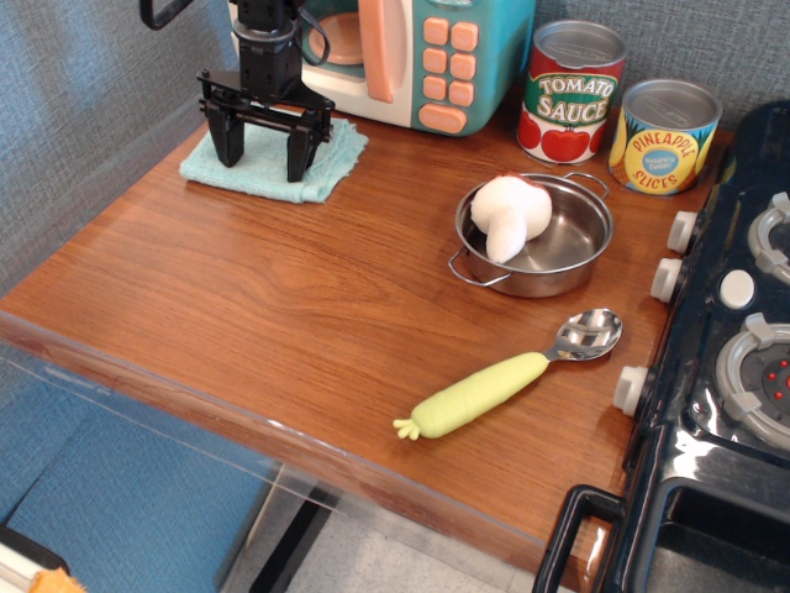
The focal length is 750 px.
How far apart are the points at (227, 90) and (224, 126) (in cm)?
2.7
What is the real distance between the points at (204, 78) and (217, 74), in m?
0.011
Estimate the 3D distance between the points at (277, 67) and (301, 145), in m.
0.055
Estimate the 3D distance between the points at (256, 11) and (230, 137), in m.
0.103
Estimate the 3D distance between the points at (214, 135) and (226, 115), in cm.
1.9
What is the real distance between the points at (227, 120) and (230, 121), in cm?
0.4
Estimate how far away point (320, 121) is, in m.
0.529
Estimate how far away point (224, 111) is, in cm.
53.6
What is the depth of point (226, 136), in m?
0.550
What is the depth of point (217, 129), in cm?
54.6
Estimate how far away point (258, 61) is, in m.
0.505
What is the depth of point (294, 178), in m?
0.552
